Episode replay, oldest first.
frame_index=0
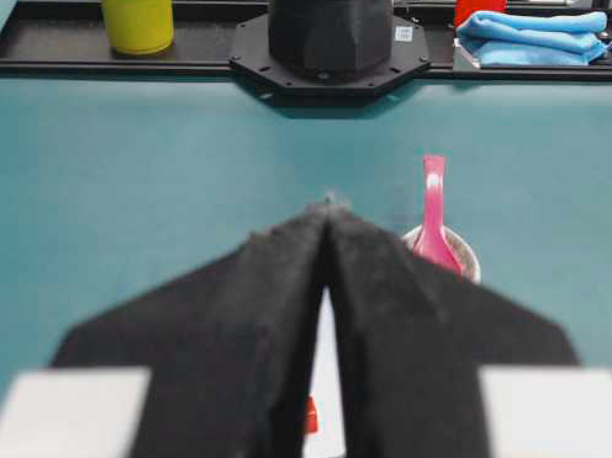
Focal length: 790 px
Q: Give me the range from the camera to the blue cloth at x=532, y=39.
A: 787 mm
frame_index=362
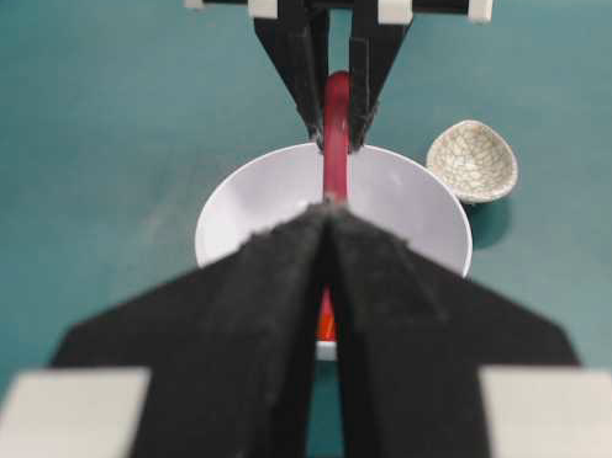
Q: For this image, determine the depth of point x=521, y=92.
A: 584 mm
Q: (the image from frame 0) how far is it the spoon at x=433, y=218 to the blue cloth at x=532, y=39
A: 356 mm
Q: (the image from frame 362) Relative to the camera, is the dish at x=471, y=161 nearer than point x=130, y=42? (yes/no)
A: yes
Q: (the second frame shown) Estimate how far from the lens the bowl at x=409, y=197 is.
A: 450 mm
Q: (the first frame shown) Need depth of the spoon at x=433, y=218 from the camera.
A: 522 mm
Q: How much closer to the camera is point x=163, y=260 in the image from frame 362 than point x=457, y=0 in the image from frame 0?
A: 391 mm
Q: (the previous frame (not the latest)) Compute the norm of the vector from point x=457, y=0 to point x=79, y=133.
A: 438 mm
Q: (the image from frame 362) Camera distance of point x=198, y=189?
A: 504 mm
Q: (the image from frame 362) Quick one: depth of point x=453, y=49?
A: 626 mm
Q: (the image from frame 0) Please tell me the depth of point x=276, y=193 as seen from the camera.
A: 589 mm
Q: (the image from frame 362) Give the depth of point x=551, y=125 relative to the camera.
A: 554 mm
